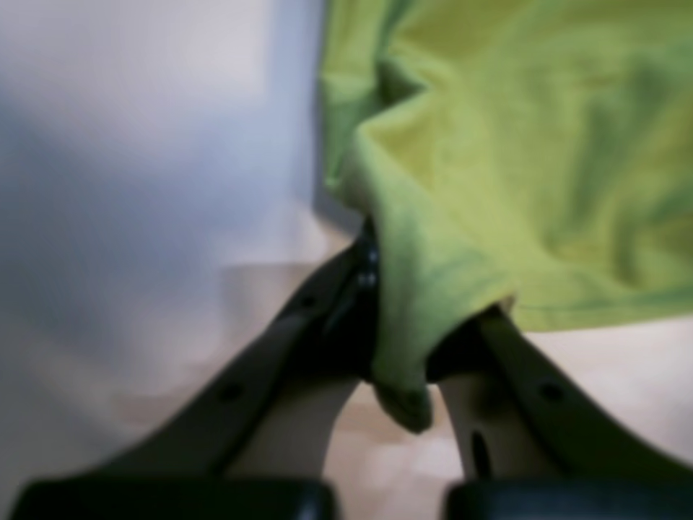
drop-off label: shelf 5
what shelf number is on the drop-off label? the label says shelf 5.
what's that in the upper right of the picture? a piece of yellow-green fabric
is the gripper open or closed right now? it's mostly closed, pinching some material between its fingers.
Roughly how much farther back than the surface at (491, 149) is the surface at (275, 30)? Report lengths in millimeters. Roughly 26 mm.
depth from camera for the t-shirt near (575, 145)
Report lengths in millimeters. Roughly 138 mm.
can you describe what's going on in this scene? a black gripper is reaching in from the bottom of the view and has hold of a bunched-up bit of yellow-green cloth. the cloth spreads out to the upper right over a pale surface. the picture is pretty blurry and there's a bluish-grey shade on the left.
